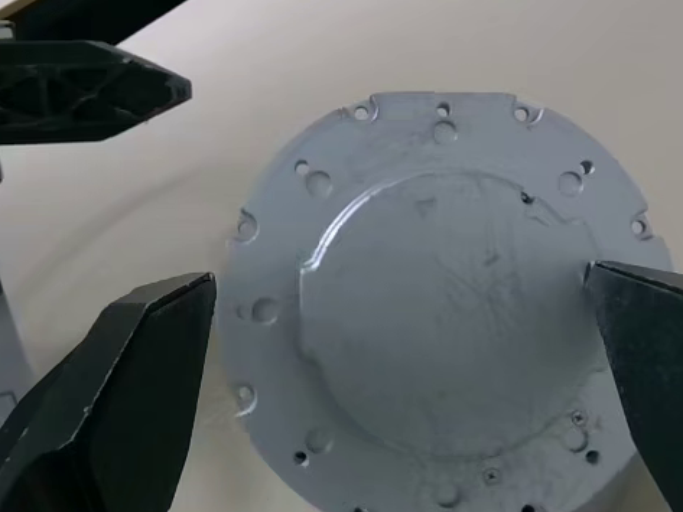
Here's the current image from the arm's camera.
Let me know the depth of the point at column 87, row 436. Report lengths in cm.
Somewhere near 6.0 centimetres.
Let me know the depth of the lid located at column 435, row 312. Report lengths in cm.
Somewhere near 9.9 centimetres.
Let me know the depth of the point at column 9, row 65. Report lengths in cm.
Somewhere near 13.7 centimetres.
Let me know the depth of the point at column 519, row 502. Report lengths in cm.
Somewhere near 9.9 centimetres.
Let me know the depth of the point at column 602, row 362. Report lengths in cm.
Somewhere near 10.1 centimetres.
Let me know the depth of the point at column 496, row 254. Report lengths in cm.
Somewhere near 9.9 centimetres.
